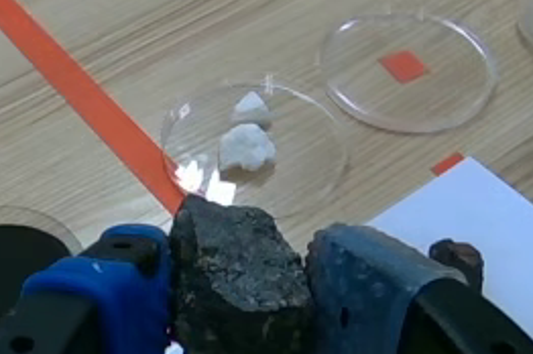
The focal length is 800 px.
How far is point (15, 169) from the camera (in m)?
0.398
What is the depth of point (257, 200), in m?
0.380
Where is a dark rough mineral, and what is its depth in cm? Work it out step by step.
Location: (241, 300)
Edges: (173, 303), (312, 303)
Size in pixels = 312 − 173 = 139 px
Physical size ≈ 2.5 cm
Distance from the camera = focal length × physical size / size in pixels = 800 × 2.5 / 139 = 14.4 cm
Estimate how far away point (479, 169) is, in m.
0.385
